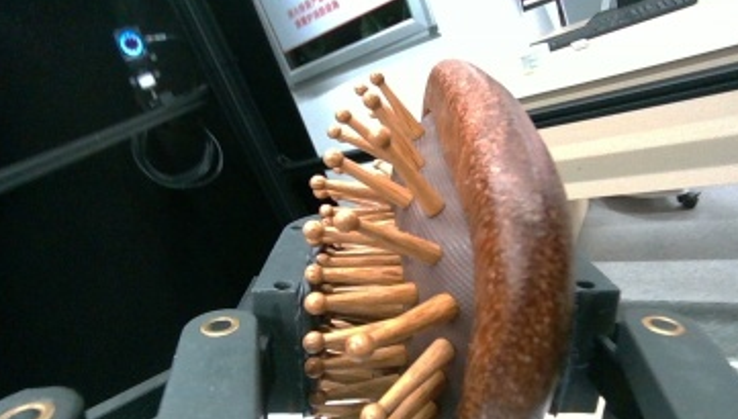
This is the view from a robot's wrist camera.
Camera-wise, the point at <413, 379> or the point at <164, 350>, which is closer?
a. the point at <413, 379>
b. the point at <164, 350>
a
Of the two, the point at <685, 127> and the point at <614, 236>, which one is farther back?
a. the point at <685, 127>
b. the point at <614, 236>
b
the camera and the point at <19, 211> less than 2000 mm apart?
a. Yes
b. No
a
Give the depth of the point at <76, 191> relative to the camera.
a. 1207 mm
b. 590 mm
c. 2466 mm
d. 289 mm
a
What distance is the point at <720, 373> from the camera at?
a. 29 mm
b. 61 mm
b
